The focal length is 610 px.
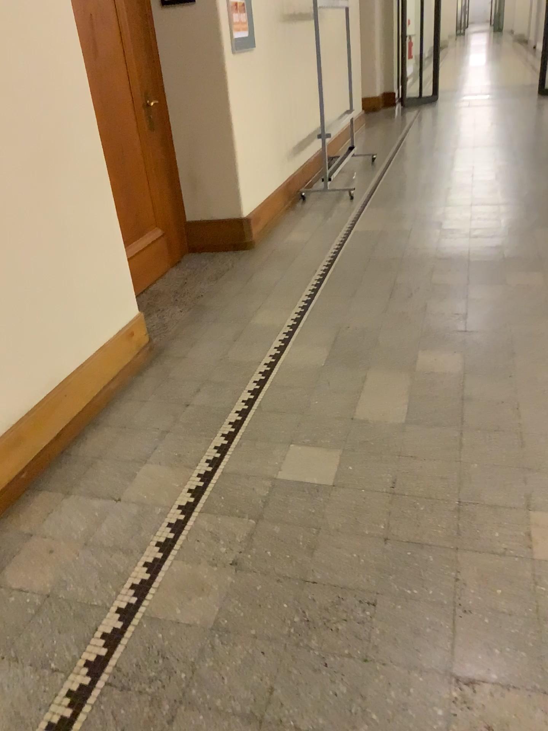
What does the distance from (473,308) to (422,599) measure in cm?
187

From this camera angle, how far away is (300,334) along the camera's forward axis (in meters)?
3.04

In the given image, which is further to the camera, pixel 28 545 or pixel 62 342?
pixel 62 342

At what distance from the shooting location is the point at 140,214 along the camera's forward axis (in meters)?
3.75

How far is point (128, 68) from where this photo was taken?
3.51 metres

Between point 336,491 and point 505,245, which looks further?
point 505,245

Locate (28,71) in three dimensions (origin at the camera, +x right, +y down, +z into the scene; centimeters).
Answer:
(-85, -99, 210)

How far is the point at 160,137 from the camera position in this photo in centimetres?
385

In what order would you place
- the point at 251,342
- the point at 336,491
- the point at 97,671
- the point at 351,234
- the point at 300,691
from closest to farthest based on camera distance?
the point at 300,691 → the point at 97,671 → the point at 336,491 → the point at 251,342 → the point at 351,234

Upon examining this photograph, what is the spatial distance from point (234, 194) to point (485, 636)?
3392 millimetres

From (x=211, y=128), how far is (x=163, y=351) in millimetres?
1806

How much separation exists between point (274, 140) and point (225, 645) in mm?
3986

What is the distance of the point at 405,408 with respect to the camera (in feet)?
7.79

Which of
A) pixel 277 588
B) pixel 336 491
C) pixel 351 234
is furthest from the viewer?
pixel 351 234

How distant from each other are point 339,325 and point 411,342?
0.40 metres

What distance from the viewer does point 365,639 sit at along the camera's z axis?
4.94ft

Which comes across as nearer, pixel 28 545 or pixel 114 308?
pixel 28 545

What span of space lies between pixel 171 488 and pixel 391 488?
2.43ft

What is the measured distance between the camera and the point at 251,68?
417 cm

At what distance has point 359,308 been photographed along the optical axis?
3.25 m

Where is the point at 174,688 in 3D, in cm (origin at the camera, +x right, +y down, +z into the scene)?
(-23, 78, 144)

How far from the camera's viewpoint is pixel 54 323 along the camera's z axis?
2320 millimetres

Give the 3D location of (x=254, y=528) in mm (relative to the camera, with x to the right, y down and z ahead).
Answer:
(-58, 529, 1883)
